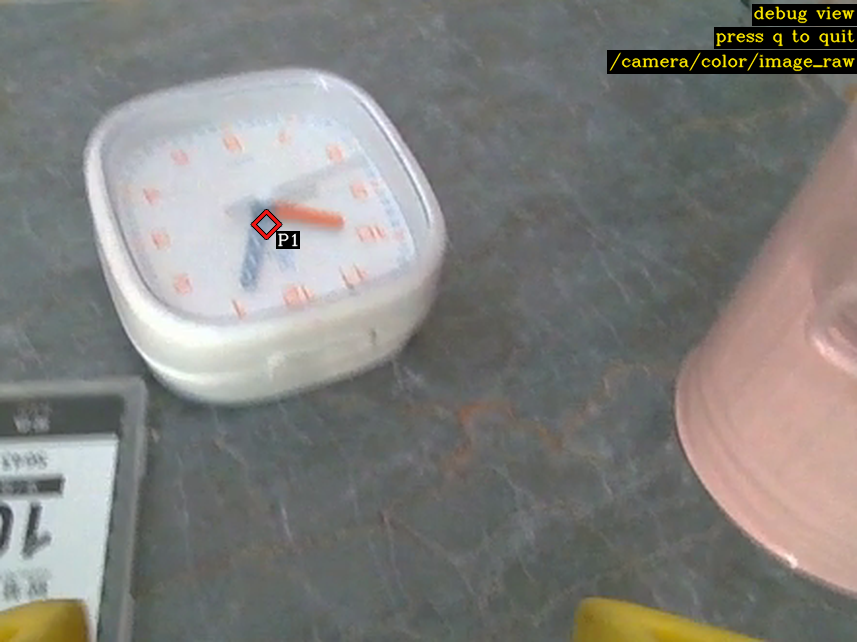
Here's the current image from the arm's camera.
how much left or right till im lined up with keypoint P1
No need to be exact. Left by 2 centimetres.
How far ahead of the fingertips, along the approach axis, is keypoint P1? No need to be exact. Approx. 14 centimetres.
